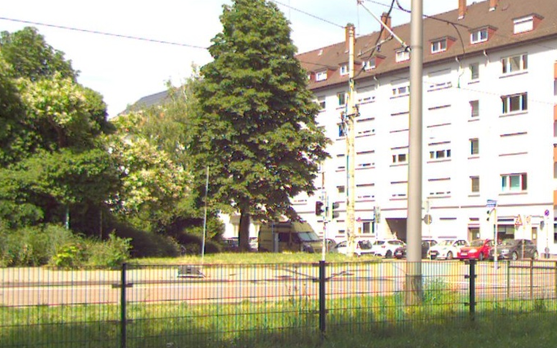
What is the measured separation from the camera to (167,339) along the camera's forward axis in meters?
8.27

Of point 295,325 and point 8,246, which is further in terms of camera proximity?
point 8,246

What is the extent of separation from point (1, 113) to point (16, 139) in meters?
3.69

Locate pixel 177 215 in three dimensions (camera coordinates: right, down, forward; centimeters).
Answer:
(-626, 253, 4477)

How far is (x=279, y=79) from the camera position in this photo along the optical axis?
44.0m

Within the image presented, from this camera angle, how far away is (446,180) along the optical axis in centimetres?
5680

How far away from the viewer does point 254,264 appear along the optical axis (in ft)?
103

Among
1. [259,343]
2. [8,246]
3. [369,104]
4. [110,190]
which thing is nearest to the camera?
[259,343]

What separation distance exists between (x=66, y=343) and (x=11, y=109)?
28.1m

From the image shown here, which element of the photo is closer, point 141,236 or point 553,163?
point 141,236

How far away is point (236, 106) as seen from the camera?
4247cm

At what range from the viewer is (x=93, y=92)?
116 ft

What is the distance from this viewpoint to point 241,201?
43.2m

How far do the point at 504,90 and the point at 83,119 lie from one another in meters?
33.2

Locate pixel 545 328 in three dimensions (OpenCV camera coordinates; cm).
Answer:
(368, 204, 941)

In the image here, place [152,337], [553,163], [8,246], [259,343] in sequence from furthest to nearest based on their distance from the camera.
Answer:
[553,163]
[8,246]
[152,337]
[259,343]

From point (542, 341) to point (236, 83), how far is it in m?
37.4

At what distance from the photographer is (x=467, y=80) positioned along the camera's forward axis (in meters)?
55.6

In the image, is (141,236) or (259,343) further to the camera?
(141,236)

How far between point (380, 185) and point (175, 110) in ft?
62.1

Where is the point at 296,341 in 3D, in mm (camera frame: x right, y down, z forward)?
(233, 2037, 8864)

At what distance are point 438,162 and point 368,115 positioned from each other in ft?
30.4

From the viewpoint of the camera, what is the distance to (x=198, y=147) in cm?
4898
